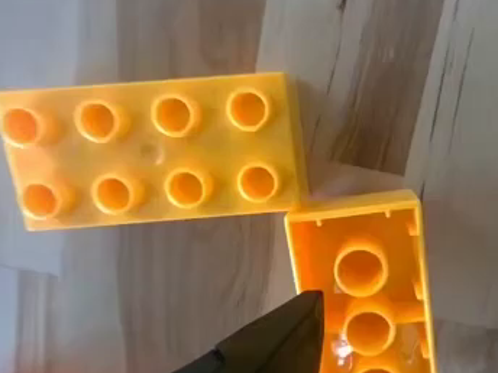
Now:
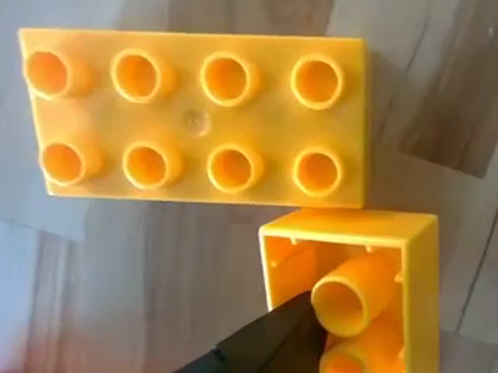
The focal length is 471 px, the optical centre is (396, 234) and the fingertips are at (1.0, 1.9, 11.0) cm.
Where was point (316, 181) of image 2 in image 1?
[257, 190]
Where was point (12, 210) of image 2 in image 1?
out of view
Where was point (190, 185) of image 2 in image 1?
[152, 206]
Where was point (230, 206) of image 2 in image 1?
[190, 221]
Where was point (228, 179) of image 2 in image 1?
[184, 198]
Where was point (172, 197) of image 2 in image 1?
[138, 219]
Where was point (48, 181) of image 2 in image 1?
[27, 218]
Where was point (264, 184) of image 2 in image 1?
[215, 198]
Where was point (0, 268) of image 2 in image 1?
out of view
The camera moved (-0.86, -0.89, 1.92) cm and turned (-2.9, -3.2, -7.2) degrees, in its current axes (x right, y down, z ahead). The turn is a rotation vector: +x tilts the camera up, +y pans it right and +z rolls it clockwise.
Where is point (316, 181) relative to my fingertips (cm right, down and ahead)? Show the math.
In image 1: (257, 190)
Lens distortion: small
Corrected for the turn = (257, 190) rotated by (2.9, 3.2, 7.2) degrees = (292, 151)
Parallax in y = 151 - 181 = -30 px
Pixels from centre = 151 - 234 = -83 px
Depth = (focal length * move down - pixels from centre * move ahead) / parallax = (471 * (-0.89) - (-83) * 1.92) / (-30) = (-419.19 - (-159.36)) / (-30) = -259.83 / (-30) = 8.7 cm
Right of the camera = (x - centre x) * depth / focal length = (316 - 396) * 8.7 / 471 = -1.5 cm
Down from the camera = (y - centre y) * depth / focal length = (181 - 234) * 8.7 / 471 = -1.0 cm
From the fingertips = (right, down, depth) - fingertips = (-1.5, -1.0, 8.7) - (1.0, 1.9, 11.0) = (-2.5, -2.9, -2.3) cm
Between the fingers? no
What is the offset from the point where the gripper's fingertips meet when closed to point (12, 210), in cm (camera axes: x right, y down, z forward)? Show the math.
In image 1: out of view, so can't triangulate
Estimated depth ≈ 11.5 cm
Right of the camera = (x - centre x) * depth / focal length = (12 - 396) * 11.5 / 471 = -9.4 cm
Down from the camera = (y - centre y) * depth / focal length = (210 - 234) * 11.5 / 471 = -0.6 cm
From the fingertips = (right, down, depth) - fingertips = (-9.4, -0.6, 11.5) - (1.0, 1.9, 11.0) = (-10.4, -2.5, 0.5) cm
Between the fingers? no
